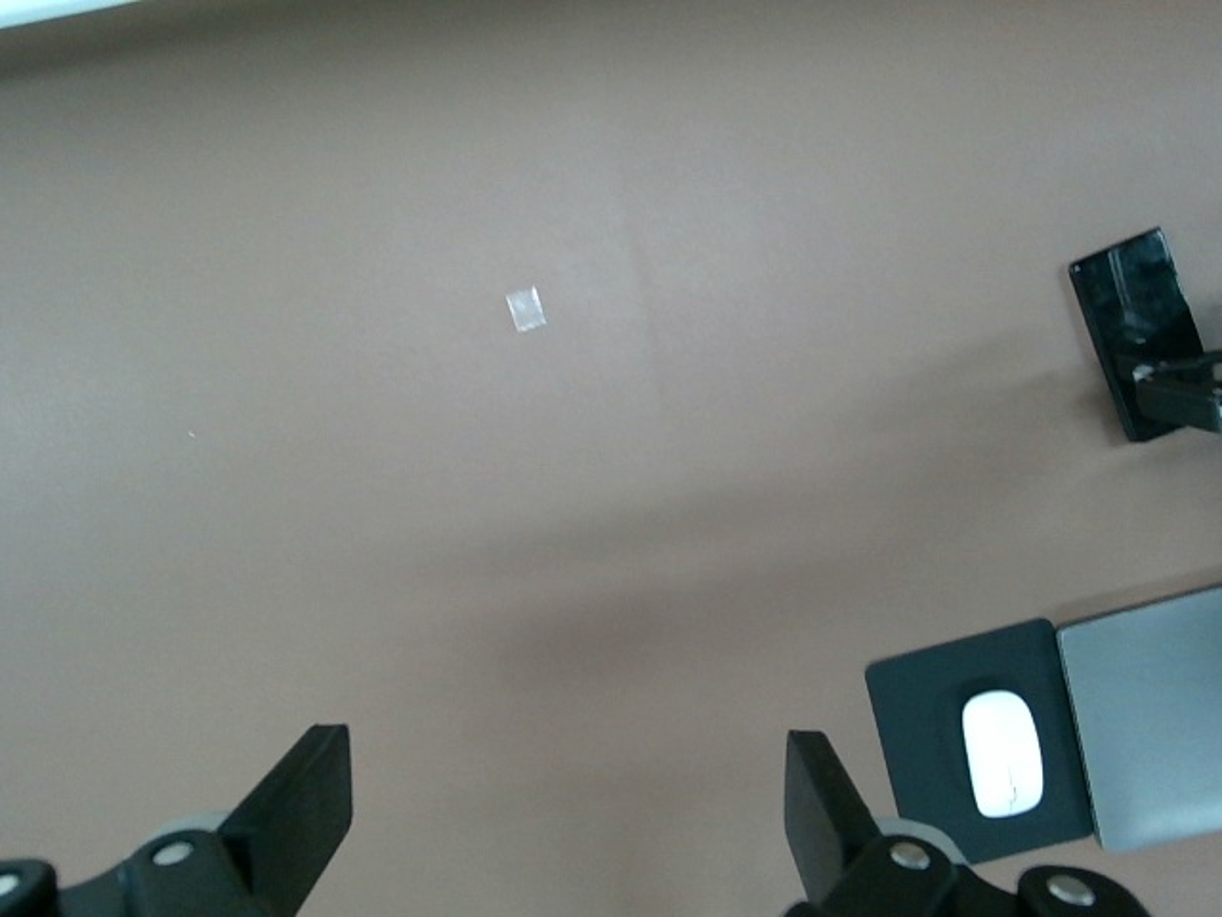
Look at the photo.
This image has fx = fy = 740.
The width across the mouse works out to 6 cm.
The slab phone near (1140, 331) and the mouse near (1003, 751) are 36 cm apart.
